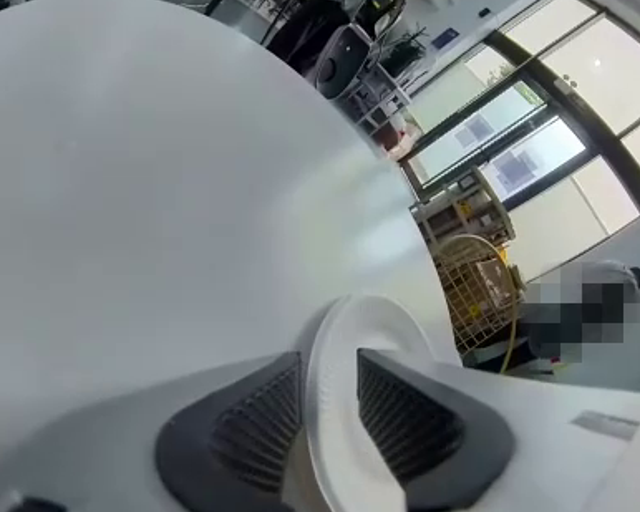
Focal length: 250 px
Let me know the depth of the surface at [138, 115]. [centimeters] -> about 11.4 cm
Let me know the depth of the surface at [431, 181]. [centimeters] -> about 345.8 cm
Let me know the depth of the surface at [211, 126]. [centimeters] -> about 15.5 cm
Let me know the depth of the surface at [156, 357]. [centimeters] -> about 8.5 cm
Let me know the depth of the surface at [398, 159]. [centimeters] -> about 375.4 cm
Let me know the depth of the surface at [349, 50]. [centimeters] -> about 119.1 cm
